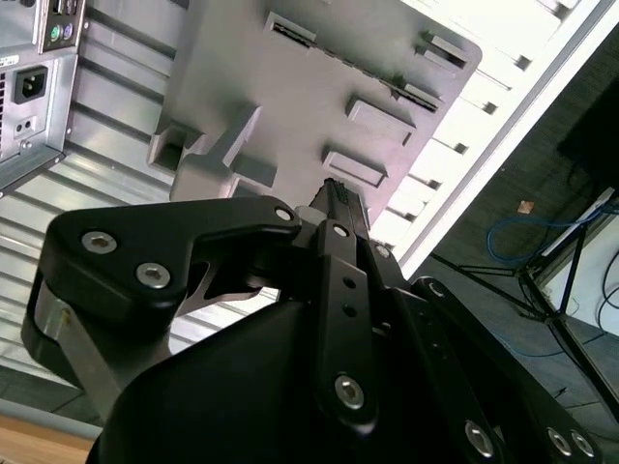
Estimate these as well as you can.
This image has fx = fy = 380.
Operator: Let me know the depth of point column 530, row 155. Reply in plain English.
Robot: The depth is 47.1 inches.
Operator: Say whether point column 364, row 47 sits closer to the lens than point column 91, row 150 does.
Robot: yes
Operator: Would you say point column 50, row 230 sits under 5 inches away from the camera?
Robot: yes
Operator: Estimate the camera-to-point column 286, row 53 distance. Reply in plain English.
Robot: Estimated at 11.7 inches.
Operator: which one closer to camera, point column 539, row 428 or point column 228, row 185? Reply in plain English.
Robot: Point column 539, row 428 is closer to the camera.
